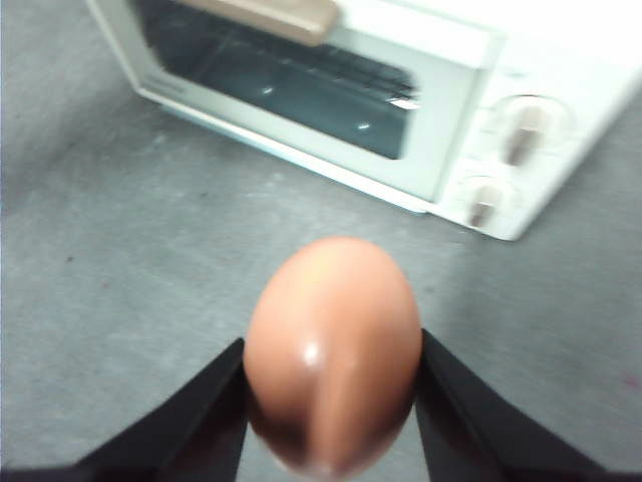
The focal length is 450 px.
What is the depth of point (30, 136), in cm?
44.5
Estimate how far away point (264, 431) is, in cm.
9.9
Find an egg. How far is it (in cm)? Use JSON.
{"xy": [333, 341], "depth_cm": 9.4}
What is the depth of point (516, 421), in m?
0.077
